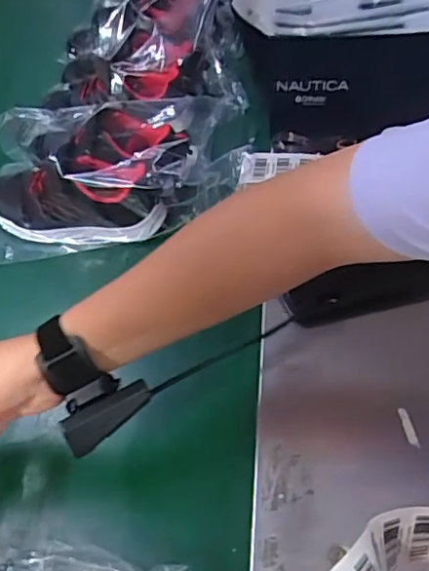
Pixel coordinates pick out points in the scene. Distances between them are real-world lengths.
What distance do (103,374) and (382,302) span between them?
0.271 metres

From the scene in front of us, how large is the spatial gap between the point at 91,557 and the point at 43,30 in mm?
1056

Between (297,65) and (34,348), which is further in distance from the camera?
(297,65)

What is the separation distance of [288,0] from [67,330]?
574 mm

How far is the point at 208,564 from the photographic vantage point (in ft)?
1.367

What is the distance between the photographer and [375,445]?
585 millimetres

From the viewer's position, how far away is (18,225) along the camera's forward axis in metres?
0.643

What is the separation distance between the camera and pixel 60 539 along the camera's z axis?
1.413 feet

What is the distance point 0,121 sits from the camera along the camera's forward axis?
72.2cm

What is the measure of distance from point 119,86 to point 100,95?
0.090 ft

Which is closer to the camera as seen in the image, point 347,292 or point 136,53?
point 347,292

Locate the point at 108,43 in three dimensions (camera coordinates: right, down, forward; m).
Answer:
(-0.154, -0.352, 0.800)

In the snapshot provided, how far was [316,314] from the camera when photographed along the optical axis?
51.3 cm

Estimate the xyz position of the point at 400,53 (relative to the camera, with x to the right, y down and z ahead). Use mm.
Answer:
(194, -244, 579)

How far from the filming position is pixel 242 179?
60.6 cm

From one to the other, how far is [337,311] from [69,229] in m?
0.315

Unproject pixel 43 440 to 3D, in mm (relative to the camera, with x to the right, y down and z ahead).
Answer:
(-161, 146, 523)

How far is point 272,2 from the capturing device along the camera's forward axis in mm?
737

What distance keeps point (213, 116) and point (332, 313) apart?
0.342 meters

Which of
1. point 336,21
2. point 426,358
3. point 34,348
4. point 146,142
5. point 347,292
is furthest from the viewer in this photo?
point 336,21

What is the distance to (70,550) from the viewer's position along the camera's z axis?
42.1 cm

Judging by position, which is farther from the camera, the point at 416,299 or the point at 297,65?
the point at 297,65

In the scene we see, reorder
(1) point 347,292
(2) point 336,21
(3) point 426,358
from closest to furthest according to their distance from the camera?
1. (1) point 347,292
2. (3) point 426,358
3. (2) point 336,21
